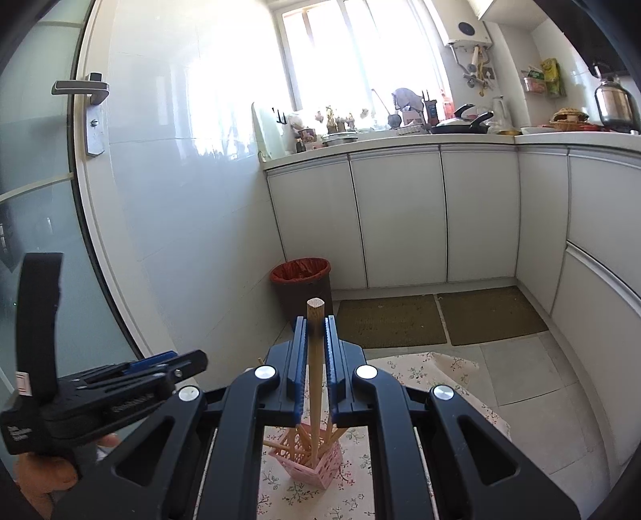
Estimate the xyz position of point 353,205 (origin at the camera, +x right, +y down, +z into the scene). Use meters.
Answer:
(0.168, -0.264, 1.065)

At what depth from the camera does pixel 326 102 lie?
1462 mm

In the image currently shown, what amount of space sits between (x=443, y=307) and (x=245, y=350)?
896mm

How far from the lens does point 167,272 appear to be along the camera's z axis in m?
0.567

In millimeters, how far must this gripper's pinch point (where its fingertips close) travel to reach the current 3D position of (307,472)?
271

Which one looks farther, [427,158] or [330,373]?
[427,158]

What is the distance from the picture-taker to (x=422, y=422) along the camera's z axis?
0.204ft

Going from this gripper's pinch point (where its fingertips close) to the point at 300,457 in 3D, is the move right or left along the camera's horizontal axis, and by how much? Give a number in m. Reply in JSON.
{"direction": "left", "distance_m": 0.024}

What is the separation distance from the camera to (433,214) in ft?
3.234

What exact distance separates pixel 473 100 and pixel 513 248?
100.1 centimetres

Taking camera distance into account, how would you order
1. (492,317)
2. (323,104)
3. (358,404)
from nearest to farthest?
(358,404) → (492,317) → (323,104)

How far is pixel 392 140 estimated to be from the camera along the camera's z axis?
89.9 cm

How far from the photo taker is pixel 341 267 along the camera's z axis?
3.961 feet

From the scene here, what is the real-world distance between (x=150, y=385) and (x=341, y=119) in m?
1.711

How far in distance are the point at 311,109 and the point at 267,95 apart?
43.2cm

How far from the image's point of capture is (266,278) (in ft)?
3.535

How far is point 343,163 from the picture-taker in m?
1.001

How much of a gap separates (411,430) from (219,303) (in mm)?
798

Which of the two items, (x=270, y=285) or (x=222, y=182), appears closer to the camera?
(x=222, y=182)

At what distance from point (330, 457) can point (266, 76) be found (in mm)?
1652

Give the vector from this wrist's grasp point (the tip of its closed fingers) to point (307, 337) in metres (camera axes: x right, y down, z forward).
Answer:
(-0.005, -0.003, -0.018)

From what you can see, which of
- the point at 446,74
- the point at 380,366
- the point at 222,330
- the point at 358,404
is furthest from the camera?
the point at 446,74

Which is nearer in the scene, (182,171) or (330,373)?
(330,373)

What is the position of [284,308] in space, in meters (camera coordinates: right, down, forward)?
(-0.140, 0.197, 1.085)

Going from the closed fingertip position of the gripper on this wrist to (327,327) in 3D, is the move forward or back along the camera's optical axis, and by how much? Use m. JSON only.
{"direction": "back", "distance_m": 0.020}

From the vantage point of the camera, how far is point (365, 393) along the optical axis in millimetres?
72

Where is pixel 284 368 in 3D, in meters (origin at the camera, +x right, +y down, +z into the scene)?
(-0.012, 0.038, 0.083)
